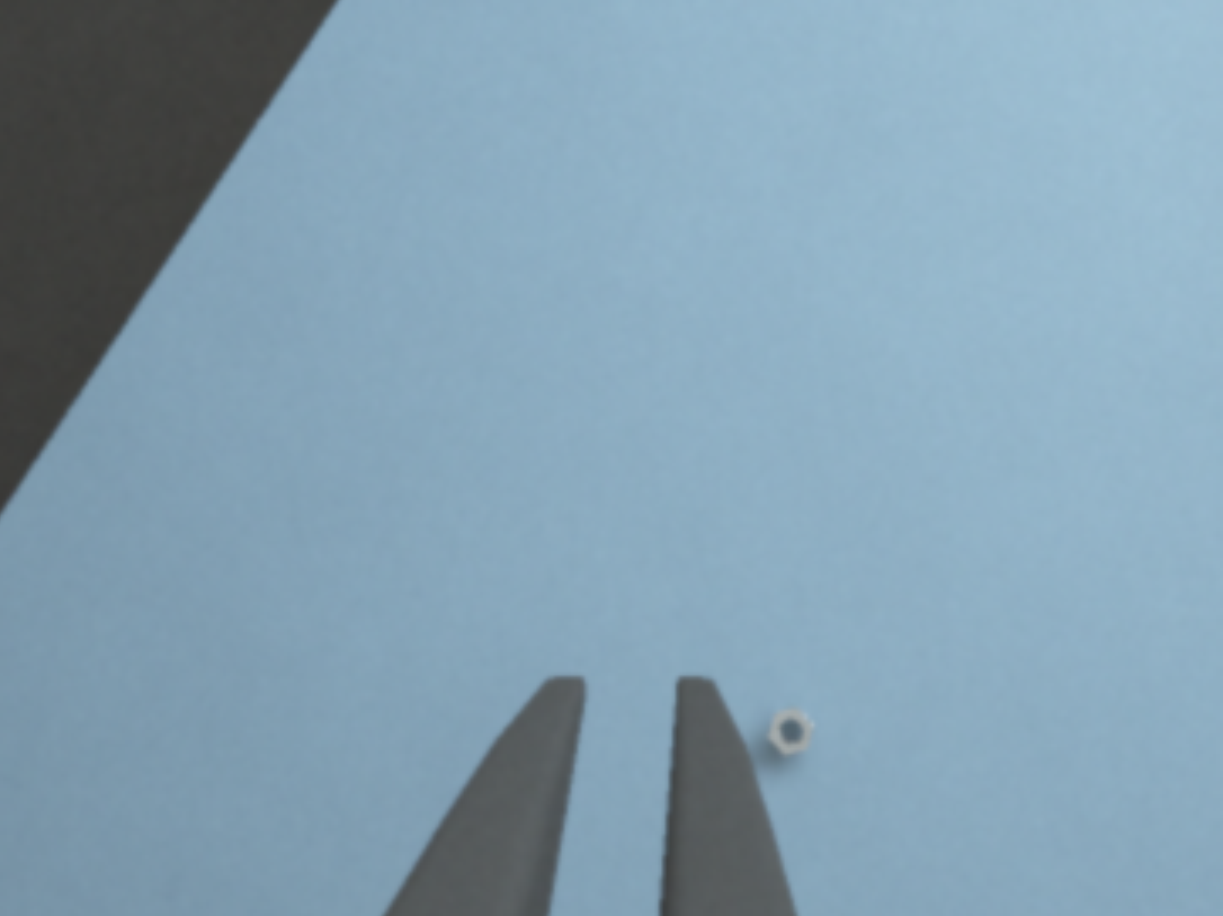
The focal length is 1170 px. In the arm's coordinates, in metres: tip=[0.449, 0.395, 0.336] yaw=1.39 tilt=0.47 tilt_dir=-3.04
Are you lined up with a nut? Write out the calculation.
Nut: pixel (792, 714)
Spot straight below the gripper: (793, 612)
Offset right in the picture: about 0.000 m
Offset up in the picture: about -0.033 m
Picture right, in the arm's axes = (cos(yaw), sin(yaw)) = (cos(1.39), sin(1.39)) = (0.180, 0.984)
Picture up, in the arm's axes = (-sin(yaw), cos(yaw)) = (-0.984, 0.180)
Move = offset right * picture right + offset up * picture up = 0.000 * (0.180, 0.984) + (-0.033) * (-0.984, 0.180) = (0.032, -0.006) m
New position = tip + move = (0.449, 0.395) + (0.032, -0.006) = (0.481, 0.389) m
Length of the move = sqrt(0.032^2 + (-0.006)^2) = 0.033 m
Lined up (within 0.02 m)? 0.033 >= 0.02, so no
